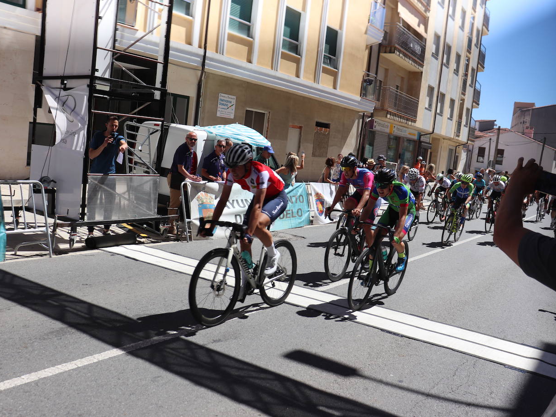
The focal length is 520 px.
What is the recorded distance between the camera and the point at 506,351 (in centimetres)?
544

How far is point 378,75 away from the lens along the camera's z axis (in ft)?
100

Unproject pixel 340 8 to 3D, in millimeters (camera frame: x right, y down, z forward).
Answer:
(2751, -8773, 22737)

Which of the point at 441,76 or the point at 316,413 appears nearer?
the point at 316,413

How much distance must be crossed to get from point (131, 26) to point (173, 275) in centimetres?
962

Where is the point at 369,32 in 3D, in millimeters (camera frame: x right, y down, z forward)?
(4406, -8481, 25024)

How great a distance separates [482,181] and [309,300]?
12.1 meters

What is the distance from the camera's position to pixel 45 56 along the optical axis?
9.68 metres

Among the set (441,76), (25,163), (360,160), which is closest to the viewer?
(25,163)

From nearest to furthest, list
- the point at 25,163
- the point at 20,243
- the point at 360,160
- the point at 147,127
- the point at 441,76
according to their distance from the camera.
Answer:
the point at 20,243, the point at 147,127, the point at 25,163, the point at 360,160, the point at 441,76

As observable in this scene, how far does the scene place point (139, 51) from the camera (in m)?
14.5

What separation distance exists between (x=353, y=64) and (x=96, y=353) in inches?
877

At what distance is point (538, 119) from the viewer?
222cm

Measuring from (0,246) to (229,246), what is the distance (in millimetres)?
3708

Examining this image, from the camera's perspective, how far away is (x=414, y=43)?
106 feet

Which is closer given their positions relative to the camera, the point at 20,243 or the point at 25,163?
the point at 20,243

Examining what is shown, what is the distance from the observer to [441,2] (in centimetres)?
3660

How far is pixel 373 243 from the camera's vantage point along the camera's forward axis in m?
6.64

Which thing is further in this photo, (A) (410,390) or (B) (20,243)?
(B) (20,243)

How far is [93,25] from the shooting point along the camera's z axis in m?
8.67

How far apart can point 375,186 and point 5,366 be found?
17.1ft

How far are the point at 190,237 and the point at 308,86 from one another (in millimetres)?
12890

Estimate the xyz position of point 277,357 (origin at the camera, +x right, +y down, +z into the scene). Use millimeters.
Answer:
(-9, 1335, 4645)
